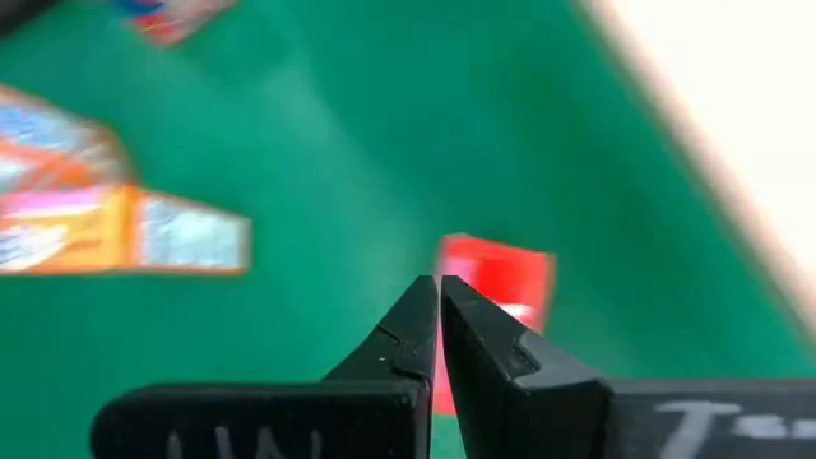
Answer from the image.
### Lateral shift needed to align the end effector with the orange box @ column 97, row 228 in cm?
16.6 centimeters to the left

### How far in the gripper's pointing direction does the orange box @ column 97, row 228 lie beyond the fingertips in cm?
9.7 centimeters

